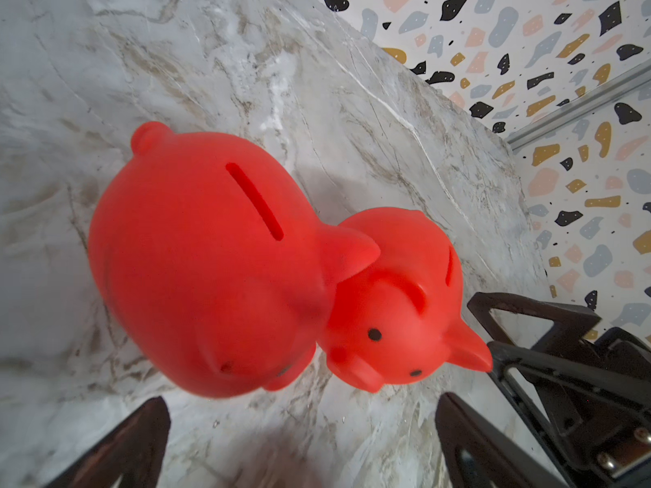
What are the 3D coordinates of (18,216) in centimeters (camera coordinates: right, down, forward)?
(-15.7, -1.3, 12.7)

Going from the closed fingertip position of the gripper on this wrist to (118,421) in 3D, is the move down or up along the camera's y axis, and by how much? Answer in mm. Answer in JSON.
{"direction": "down", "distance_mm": 33}

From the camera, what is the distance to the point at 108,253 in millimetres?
90

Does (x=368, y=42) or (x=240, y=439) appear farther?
(x=368, y=42)

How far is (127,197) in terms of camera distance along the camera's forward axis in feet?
0.295

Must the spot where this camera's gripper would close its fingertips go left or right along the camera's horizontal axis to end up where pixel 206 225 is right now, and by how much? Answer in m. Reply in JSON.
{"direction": "left", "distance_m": 0.032}

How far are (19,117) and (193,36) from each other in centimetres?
14.0

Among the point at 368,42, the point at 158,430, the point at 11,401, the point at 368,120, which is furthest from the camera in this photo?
the point at 368,42

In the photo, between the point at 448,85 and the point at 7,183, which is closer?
the point at 7,183

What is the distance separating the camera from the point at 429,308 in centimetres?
15.1

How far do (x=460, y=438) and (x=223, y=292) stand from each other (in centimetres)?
8.2

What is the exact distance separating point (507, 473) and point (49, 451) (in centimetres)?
18.0

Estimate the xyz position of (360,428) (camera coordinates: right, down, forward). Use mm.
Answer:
(27, 142, 224)

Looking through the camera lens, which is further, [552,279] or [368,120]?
[552,279]

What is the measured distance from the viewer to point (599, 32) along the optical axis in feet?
1.643

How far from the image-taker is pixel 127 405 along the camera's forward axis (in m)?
0.135

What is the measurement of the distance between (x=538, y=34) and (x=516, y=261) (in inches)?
13.80

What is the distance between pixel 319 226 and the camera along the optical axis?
12.1 cm

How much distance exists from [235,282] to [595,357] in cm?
25.5

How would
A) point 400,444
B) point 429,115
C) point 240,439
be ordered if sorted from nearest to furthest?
point 240,439 → point 400,444 → point 429,115

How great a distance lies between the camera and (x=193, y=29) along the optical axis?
0.734ft

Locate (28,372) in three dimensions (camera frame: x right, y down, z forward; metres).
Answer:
(-0.140, 0.056, 0.115)

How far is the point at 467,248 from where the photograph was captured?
1.400 feet

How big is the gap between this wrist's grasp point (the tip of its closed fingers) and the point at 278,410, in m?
0.110

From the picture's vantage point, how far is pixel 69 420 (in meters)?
0.120

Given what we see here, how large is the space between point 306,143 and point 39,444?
0.264 meters

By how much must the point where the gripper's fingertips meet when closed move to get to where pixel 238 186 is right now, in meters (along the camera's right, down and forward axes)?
(-0.024, -0.073, 0.004)
